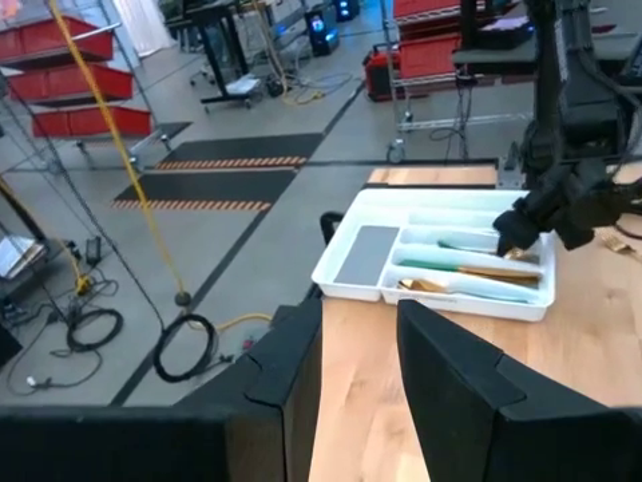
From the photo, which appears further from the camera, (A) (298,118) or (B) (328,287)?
(A) (298,118)

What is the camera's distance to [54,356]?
2.12 m

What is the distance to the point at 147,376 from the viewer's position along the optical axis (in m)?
1.88

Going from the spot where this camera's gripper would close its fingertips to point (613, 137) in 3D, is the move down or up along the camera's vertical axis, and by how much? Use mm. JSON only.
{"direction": "up", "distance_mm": 154}

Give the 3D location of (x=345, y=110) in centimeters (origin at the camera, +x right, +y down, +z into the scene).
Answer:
(21.6, -113.1, 377.3)

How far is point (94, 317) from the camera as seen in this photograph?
7.511 ft

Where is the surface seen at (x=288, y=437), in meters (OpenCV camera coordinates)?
(-0.005, 0.027, 0.060)

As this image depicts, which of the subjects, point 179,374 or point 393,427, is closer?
point 393,427

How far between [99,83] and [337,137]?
1883mm

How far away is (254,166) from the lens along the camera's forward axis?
129.48 inches

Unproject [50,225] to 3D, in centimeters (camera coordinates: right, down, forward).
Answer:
(-200.8, -11.4, 321.0)

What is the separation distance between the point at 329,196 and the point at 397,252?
6.365 ft

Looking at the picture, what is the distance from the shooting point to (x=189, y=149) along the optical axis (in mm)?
3850

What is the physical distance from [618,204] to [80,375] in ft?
7.11

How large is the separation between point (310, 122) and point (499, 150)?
1.66m

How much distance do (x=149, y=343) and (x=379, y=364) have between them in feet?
5.52

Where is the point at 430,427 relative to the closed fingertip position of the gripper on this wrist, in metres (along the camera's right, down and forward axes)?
(0.010, 0.015, -0.028)

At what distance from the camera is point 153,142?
4.12 metres

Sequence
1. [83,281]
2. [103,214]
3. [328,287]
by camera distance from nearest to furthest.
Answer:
[328,287]
[83,281]
[103,214]

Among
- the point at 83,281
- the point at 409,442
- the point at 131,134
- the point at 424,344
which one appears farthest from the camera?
the point at 131,134

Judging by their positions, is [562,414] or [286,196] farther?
[286,196]

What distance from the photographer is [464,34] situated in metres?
1.29

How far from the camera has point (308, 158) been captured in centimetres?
319.5

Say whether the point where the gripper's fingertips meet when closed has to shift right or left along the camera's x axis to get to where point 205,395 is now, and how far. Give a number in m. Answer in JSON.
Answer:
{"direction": "left", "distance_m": 0.027}

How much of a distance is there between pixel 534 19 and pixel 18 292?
287.2 cm

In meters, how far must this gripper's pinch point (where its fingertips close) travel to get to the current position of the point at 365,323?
0.63

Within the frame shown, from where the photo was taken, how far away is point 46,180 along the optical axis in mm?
4022
